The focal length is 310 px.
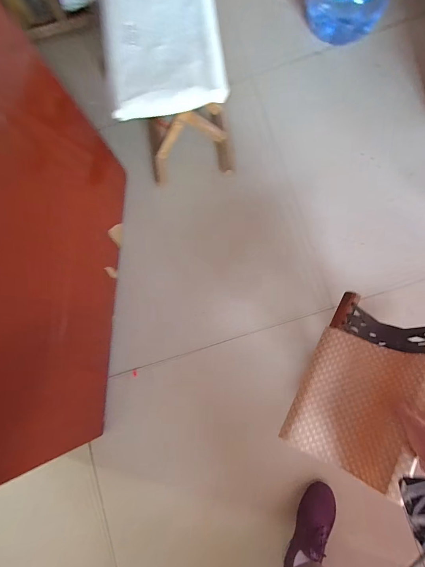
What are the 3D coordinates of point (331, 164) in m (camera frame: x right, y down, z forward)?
(0.353, -0.343, 0.939)

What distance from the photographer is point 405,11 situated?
3.765 ft

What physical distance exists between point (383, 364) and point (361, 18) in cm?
101.6

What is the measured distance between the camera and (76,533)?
81.2cm

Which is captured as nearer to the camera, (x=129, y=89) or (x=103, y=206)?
(x=129, y=89)

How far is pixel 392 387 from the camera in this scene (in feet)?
1.69

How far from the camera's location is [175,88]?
2.279 feet

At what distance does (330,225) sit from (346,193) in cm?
9.8

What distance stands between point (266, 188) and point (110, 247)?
1.572 ft

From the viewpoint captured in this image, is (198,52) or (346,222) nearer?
(198,52)

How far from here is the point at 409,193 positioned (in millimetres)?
889

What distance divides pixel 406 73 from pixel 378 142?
21.6cm

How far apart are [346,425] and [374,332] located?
187 mm

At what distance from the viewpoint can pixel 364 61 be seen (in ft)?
3.24

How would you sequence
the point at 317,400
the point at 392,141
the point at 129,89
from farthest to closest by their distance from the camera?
the point at 392,141 → the point at 129,89 → the point at 317,400

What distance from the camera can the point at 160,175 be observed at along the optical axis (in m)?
0.97

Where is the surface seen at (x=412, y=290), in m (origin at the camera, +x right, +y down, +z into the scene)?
(0.582, 0.025, 0.864)

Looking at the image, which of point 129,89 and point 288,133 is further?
point 288,133

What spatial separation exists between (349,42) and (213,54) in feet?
1.87

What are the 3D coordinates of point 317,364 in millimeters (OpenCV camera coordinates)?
(203, 160, 573)

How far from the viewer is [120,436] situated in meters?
0.84

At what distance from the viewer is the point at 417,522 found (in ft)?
1.08

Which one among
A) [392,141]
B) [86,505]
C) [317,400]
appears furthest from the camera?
[392,141]
